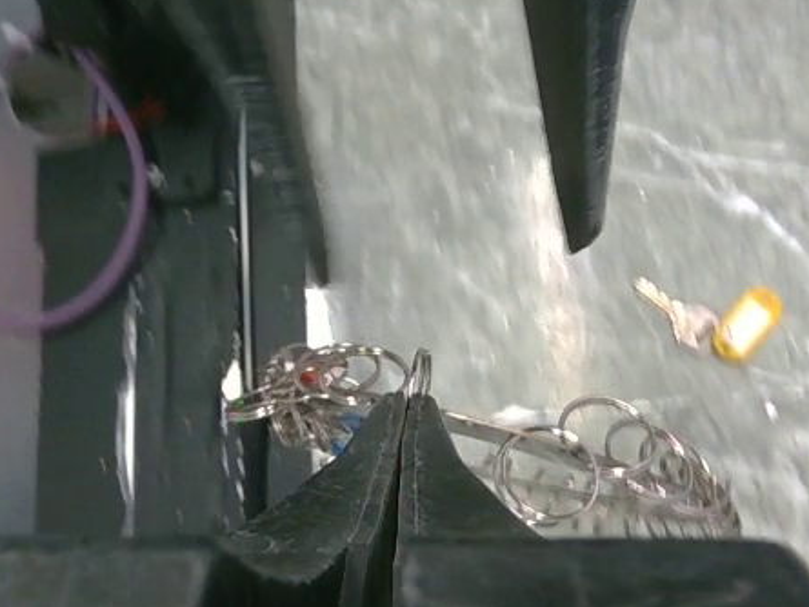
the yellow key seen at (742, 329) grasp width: 2.5 cm
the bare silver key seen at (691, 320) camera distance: 40.4 cm
